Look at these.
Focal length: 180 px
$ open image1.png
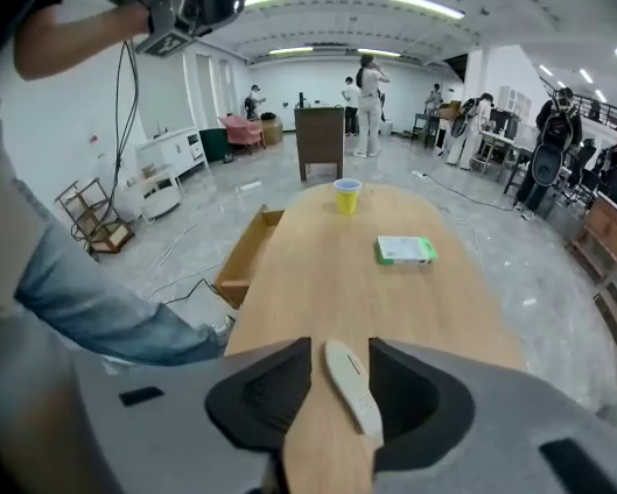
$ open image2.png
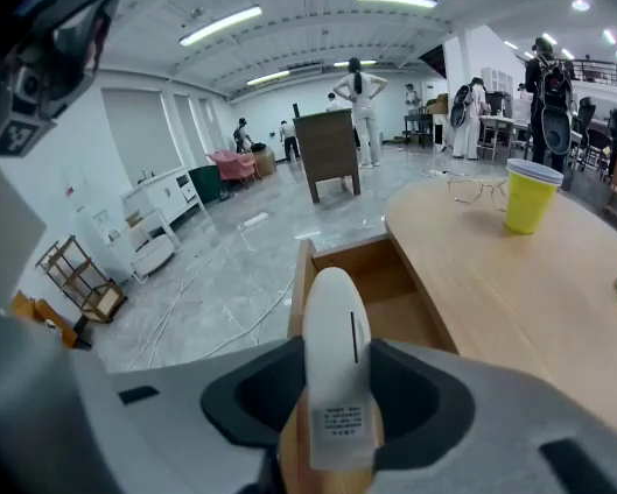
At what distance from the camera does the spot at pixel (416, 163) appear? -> 88.5 inches
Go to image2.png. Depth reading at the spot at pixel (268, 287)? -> 34.2 inches
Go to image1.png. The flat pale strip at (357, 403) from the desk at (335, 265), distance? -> 9.5 inches
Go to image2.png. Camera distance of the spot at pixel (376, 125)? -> 85.5 inches
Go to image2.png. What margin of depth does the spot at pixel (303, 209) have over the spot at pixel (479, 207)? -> 55.8 inches
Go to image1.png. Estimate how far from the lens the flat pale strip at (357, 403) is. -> 6.3 inches
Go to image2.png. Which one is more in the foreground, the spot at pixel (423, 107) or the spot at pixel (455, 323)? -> the spot at pixel (455, 323)
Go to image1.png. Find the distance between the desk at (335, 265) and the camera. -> 13.7 inches
